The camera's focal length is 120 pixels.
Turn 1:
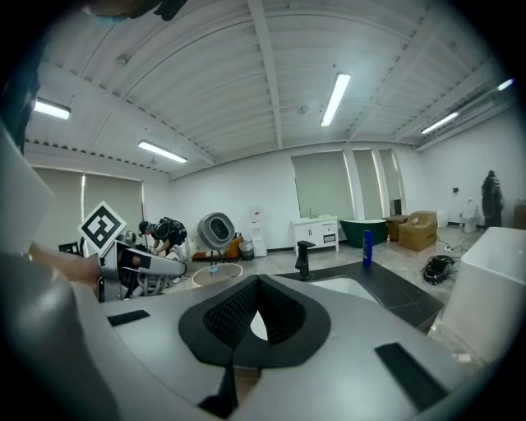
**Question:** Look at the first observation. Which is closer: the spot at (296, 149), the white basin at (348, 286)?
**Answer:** The white basin at (348, 286).

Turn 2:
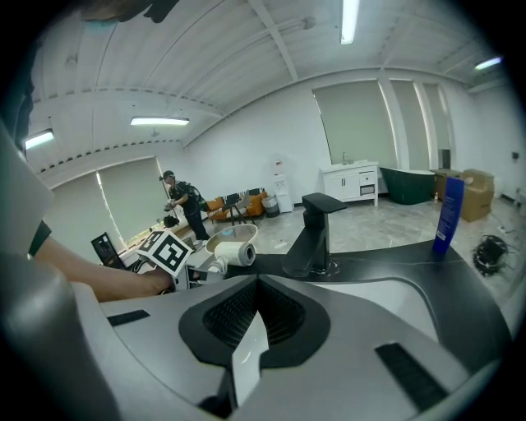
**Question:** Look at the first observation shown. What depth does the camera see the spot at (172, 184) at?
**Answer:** About 3.59 metres.

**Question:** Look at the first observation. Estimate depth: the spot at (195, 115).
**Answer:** About 1.56 metres from the camera.

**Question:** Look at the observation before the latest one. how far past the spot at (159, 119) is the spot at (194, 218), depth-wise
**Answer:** The spot at (194, 218) is 2.10 metres farther back.

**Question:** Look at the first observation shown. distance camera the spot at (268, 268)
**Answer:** Its depth is about 2.25 metres.

